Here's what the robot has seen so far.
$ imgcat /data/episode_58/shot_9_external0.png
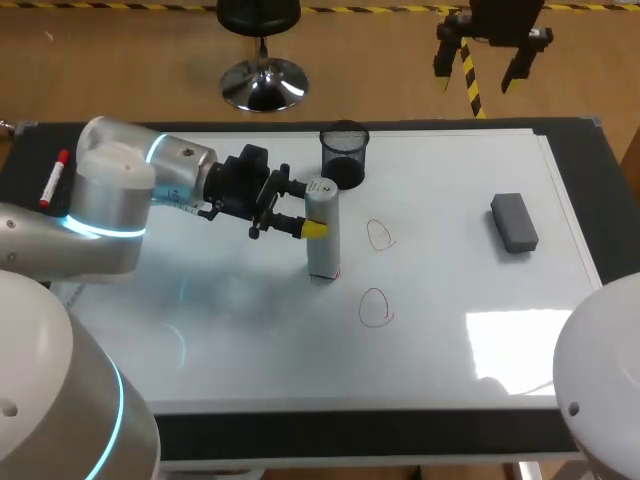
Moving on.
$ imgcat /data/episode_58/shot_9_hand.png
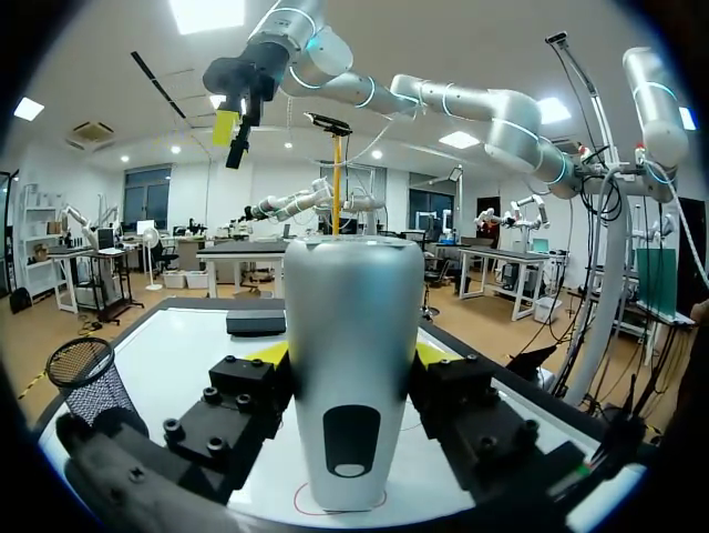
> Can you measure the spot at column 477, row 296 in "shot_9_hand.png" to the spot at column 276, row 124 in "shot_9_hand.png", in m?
About 4.24 metres
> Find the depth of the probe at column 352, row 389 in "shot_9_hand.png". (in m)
About 0.08 metres
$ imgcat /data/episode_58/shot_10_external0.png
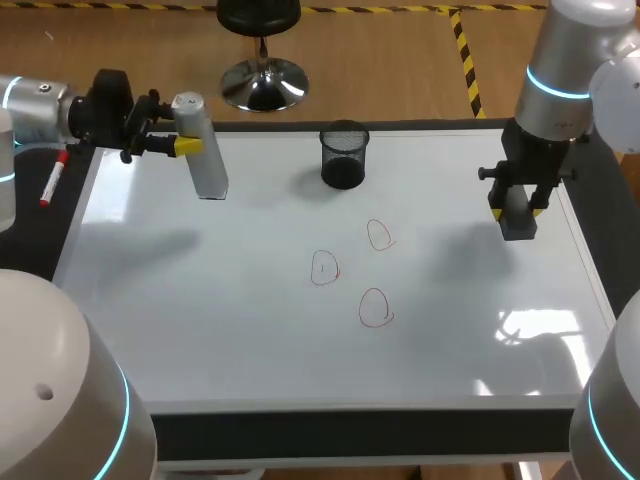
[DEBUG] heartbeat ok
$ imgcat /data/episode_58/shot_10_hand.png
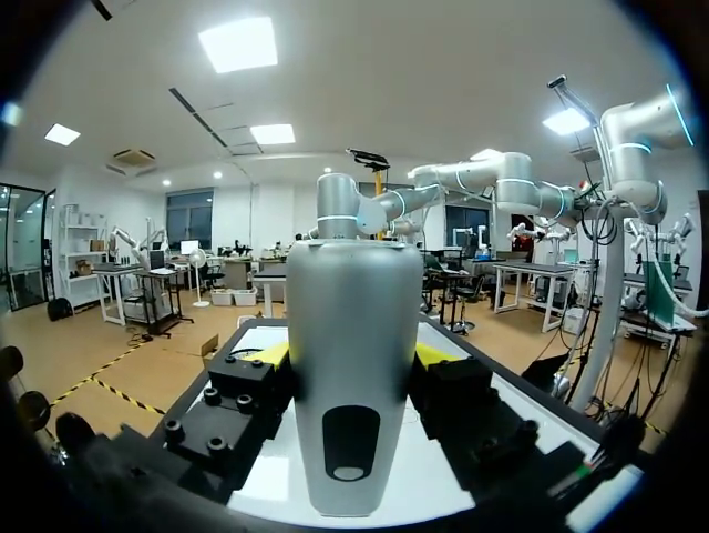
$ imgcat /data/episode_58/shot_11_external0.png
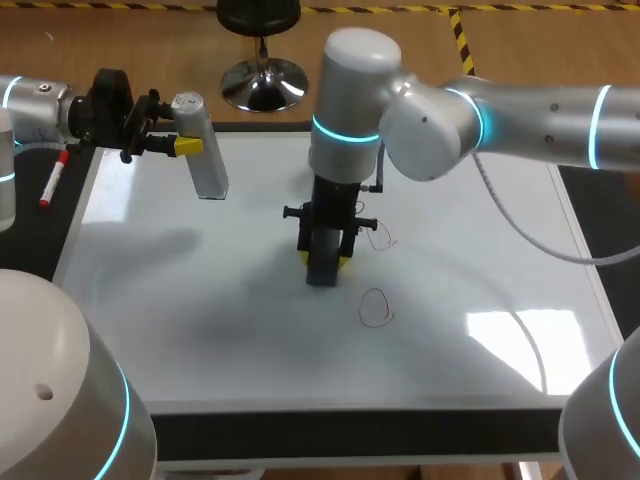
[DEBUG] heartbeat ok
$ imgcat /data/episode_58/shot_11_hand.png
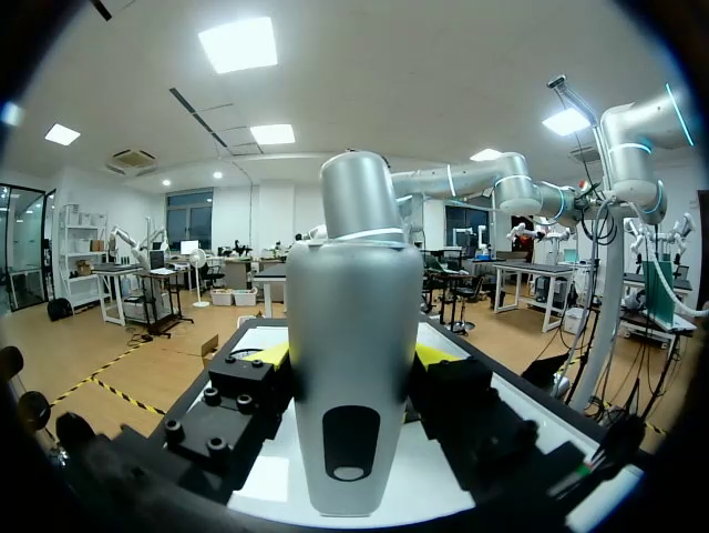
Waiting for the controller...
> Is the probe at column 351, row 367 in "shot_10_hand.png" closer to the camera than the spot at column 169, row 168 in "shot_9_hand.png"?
Yes
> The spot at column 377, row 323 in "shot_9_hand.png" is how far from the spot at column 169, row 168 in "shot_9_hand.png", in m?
About 6.26 metres
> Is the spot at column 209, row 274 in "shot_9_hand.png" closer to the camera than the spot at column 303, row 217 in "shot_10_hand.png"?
Yes
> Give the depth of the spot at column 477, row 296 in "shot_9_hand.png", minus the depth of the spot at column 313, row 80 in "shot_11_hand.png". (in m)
1.58 metres
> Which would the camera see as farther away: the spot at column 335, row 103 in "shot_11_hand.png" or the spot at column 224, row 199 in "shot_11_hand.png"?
The spot at column 224, row 199 in "shot_11_hand.png"
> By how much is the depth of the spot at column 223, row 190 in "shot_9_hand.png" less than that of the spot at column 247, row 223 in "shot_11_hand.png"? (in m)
0.66 metres
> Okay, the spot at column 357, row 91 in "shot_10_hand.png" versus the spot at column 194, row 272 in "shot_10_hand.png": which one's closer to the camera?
The spot at column 357, row 91 in "shot_10_hand.png"
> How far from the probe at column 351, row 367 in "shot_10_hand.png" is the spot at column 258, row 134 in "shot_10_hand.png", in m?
About 3.53 metres
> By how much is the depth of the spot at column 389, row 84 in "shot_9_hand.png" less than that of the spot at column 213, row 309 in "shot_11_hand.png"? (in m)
1.12 metres
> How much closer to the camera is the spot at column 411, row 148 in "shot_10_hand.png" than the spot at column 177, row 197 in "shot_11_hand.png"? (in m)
1.19 metres
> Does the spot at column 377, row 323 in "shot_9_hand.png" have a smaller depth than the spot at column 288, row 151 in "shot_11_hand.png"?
Yes
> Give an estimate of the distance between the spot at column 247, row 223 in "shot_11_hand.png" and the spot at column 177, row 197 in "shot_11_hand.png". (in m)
About 2.36 metres
